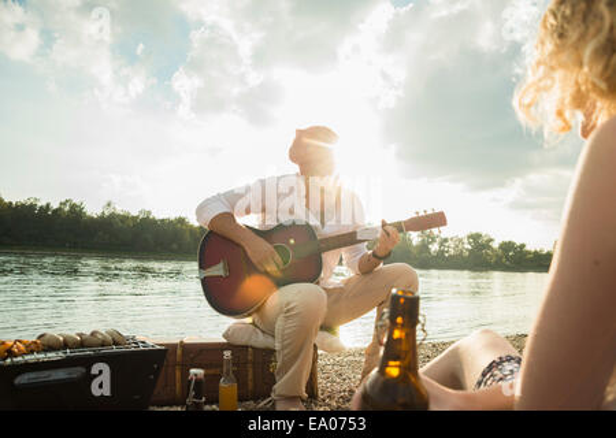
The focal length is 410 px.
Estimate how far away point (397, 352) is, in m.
0.776
